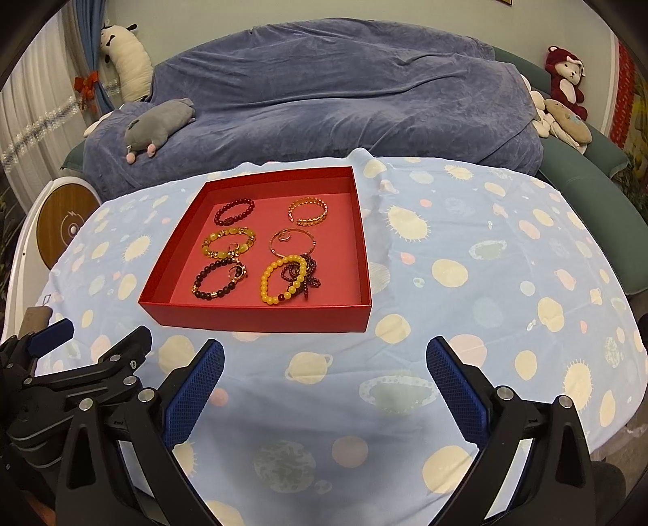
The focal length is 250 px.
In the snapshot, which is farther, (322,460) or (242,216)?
(242,216)

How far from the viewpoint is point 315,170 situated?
0.355 meters

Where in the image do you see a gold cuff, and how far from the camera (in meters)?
(308,210), 0.362 meters

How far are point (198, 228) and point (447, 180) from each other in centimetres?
44.3

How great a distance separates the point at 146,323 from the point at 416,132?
0.968 m

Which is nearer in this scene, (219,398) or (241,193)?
(219,398)

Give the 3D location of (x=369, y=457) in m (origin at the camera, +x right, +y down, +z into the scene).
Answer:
(0.036, 0.150, 0.162)

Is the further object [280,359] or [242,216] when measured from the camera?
[242,216]

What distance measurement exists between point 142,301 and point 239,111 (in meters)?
1.203

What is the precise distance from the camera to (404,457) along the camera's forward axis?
0.517 ft

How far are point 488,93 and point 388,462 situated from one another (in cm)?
142.5

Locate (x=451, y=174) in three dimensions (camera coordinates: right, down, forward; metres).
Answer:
(0.249, -0.193, 0.424)

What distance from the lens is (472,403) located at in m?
0.063

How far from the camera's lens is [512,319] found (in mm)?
226

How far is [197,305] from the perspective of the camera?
0.209 metres

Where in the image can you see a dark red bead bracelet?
[234,211]

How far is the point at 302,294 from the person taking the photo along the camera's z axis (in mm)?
269

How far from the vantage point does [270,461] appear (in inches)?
6.40

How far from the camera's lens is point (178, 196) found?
0.439 meters

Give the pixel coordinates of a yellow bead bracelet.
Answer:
(284, 279)

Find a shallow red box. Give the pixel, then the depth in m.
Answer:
(259, 319), 0.221 m
